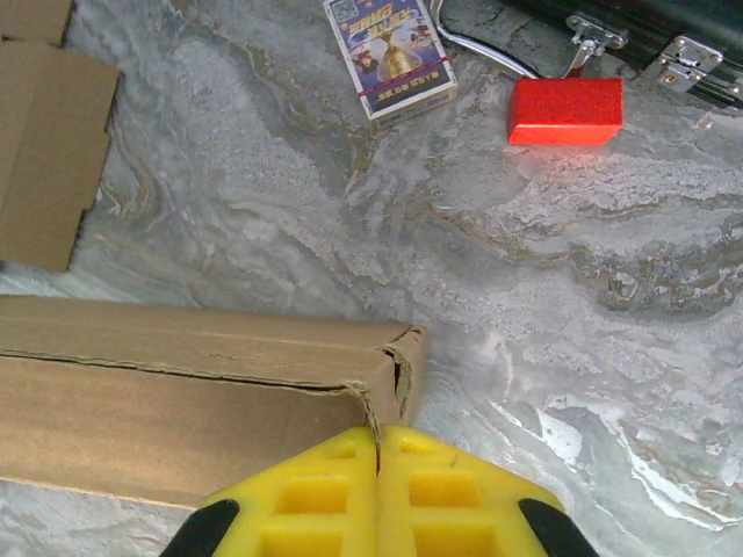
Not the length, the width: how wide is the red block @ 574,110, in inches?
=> 1.5 in
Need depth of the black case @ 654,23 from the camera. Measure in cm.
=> 23.9 cm
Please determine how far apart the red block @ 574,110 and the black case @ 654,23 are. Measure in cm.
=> 5.5 cm
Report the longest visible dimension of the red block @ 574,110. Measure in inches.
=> 2.5 in
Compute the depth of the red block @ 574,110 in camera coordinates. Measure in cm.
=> 26.1 cm
